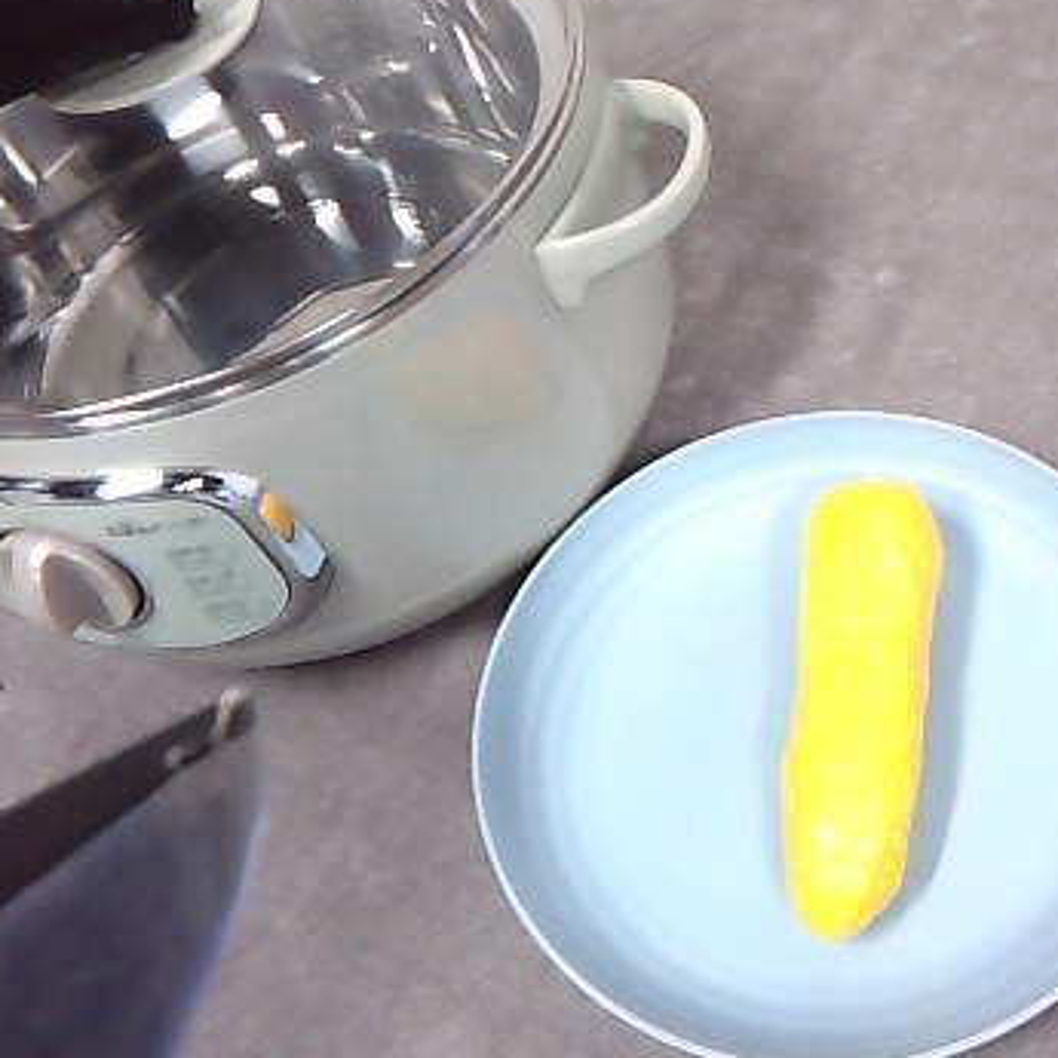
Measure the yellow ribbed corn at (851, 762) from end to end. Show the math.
True span ≈ 12.7 cm
Endpoints: (834, 937), (880, 483)
Apparent span = sqrt((880 - 834)^2 + (937 - 483)^2) = 456 px
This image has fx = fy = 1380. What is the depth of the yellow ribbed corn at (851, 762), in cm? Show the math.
Depth = focal length * true span / apparent span = 1380 * 12.7 / 456 = 38.4 cm
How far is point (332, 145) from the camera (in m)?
0.49
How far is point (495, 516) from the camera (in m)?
0.41
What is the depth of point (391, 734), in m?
0.42
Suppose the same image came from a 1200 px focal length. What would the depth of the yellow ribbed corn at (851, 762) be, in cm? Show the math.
Depth = focal length * true span / apparent span = 1200 * 12.7 / 456 = 33.4 cm
